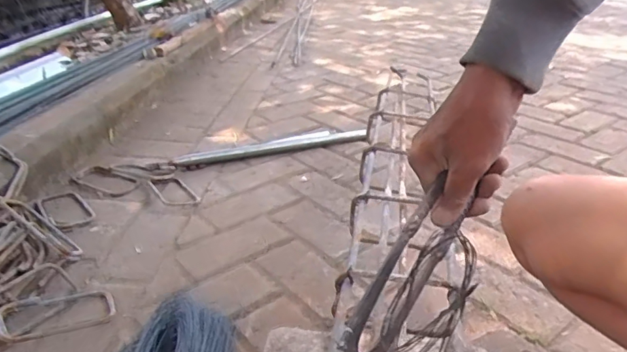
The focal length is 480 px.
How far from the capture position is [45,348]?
0.616m

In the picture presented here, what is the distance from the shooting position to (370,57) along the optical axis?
202.4 cm

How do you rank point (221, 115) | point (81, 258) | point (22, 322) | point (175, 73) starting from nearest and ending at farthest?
point (22, 322)
point (81, 258)
point (221, 115)
point (175, 73)

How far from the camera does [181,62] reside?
5.048 ft

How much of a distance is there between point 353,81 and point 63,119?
3.231 feet

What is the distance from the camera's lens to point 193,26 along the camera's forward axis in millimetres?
1812

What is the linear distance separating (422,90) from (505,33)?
1233 millimetres

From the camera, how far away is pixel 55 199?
91.8cm

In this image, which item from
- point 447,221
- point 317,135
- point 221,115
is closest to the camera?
point 447,221

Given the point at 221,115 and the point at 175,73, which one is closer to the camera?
the point at 221,115

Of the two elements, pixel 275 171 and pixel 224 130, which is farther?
pixel 224 130

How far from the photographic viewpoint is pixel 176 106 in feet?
4.485

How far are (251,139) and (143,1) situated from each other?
48.90 inches

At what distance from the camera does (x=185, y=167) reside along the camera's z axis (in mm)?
1053

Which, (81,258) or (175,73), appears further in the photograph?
(175,73)

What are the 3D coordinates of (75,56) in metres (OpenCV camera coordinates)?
(-0.761, -0.384, 1.553)

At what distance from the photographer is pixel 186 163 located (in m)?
1.051

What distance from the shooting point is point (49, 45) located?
1.508 m

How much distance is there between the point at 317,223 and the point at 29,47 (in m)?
1.102

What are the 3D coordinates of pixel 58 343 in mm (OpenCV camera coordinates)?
(-327, 216, 623)

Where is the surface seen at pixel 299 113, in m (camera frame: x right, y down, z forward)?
(-0.040, -0.180, 1.406)

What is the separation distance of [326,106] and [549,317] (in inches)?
36.20

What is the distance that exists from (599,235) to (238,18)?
2.005 metres
